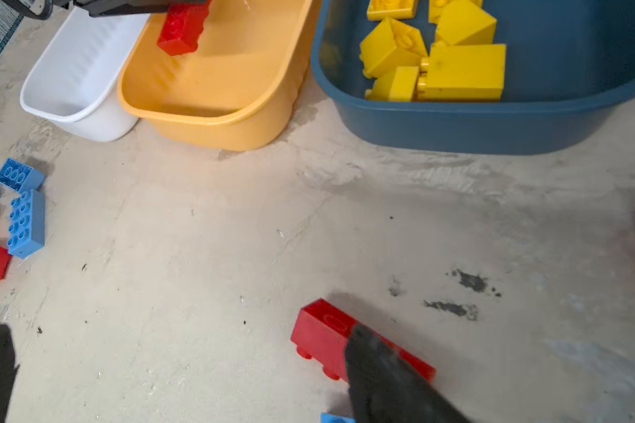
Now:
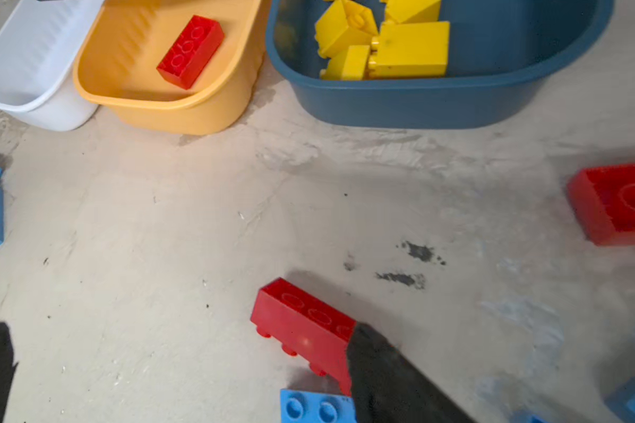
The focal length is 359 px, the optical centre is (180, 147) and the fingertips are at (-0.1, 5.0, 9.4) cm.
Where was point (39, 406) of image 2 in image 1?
[74, 409]
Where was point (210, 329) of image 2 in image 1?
[247, 346]
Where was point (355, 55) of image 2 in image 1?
[404, 76]
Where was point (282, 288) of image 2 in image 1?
[323, 309]
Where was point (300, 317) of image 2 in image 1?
[342, 339]
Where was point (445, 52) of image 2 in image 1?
[501, 76]
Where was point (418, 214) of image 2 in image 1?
[470, 241]
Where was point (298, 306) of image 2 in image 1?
[340, 329]
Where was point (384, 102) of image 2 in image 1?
[434, 125]
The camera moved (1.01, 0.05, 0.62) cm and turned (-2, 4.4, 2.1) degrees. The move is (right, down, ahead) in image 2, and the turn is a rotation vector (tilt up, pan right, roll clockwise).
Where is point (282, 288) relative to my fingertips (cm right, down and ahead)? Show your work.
In image 1: (323, 309)
Lens distortion: small
Without the rotation = (323, 309) rotated by (2, -4.4, -2.1) degrees = (295, 285)
Shift in x = 295 − 282 = 13 px
Pixels from centre = 295 − 180 = 115 px
Depth = (focal length × move right − pixels from centre × move ahead) / shift = (359 × 1.01 − 115 × 0.62) / 13 = (362.59 − 71.3) / 13 = 291.29 / 13 = 22.4 cm
Right of the camera ≈ 6.4 cm
Down from the camera ≈ 8.3 cm
From the fingertips = (right, down, depth) − fingertips = (6.4, 8.3, 22.4) − (-0.1, 5.0, 9.4) = (6.5, 3.3, 13.0) cm
Between the fingers? no
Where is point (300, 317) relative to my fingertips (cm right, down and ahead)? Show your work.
In image 1: (342, 339)
Lens distortion: small
Without the rotation = (342, 339) rotated by (2, -4.4, -2.1) degrees = (314, 312)
Shift in x = 314 − 300 = 14 px
Pixels from centre = 314 − 180 = 134 px
Depth = (focal length × move right − pixels from centre × move ahead) / shift = (359 × 1.01 − 134 × 0.62) / 14 = (362.59 − 83.08) / 14 = 279.51 / 14 = 20.0 cm
Right of the camera ≈ 6.7 cm
Down from the camera ≈ 8.9 cm
From the fingertips = (right, down, depth) − fingertips = (6.7, 8.9, 20.0) − (-0.1, 5.0, 9.4) = (6.8, 3.9, 10.6) cm
Between the fingers? no
